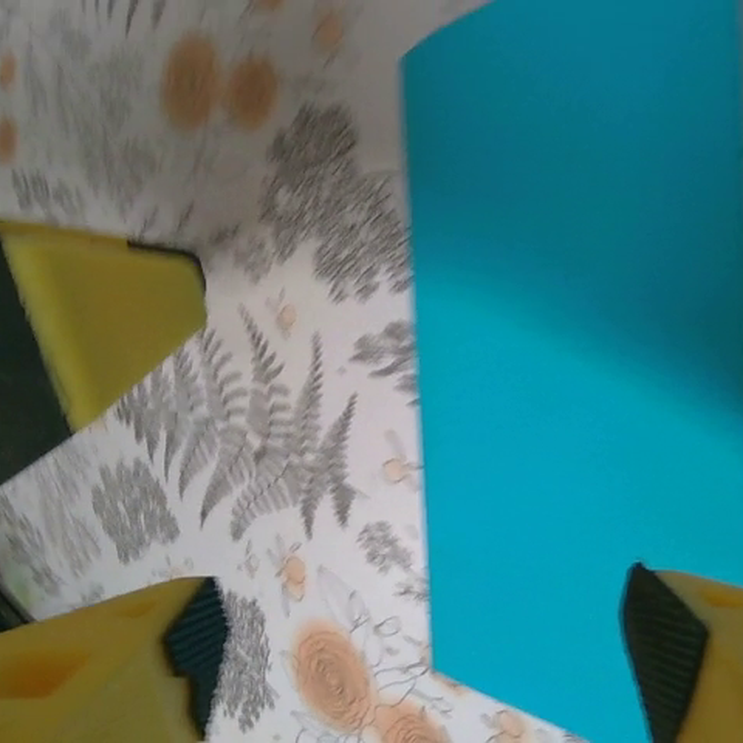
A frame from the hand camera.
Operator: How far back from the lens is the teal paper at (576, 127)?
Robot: It's 157 mm away.
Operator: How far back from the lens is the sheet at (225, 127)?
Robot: It's 247 mm away.
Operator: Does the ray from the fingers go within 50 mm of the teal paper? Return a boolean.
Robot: false
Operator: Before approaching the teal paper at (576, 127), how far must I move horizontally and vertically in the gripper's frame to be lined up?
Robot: It's 40 mm to the right and 63 mm up in the gripper's frame.
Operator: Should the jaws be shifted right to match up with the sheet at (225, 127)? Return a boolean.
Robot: false
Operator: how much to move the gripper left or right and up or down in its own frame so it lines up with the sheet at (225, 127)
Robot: The alignment correction needed for the sheet at (225, 127) in the gripper's own frame is 80 mm to the left and 58 mm up.
